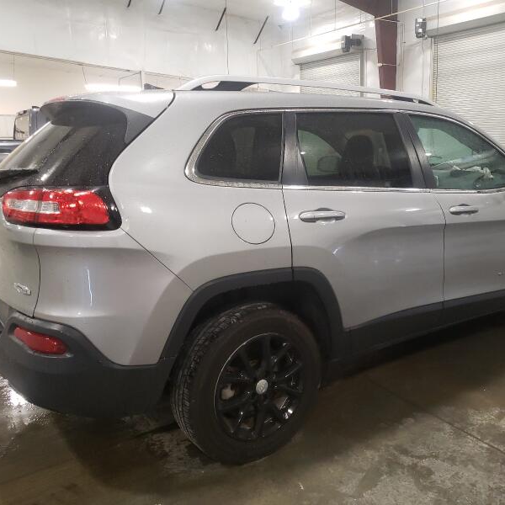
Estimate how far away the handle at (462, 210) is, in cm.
282.9
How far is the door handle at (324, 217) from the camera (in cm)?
223.7
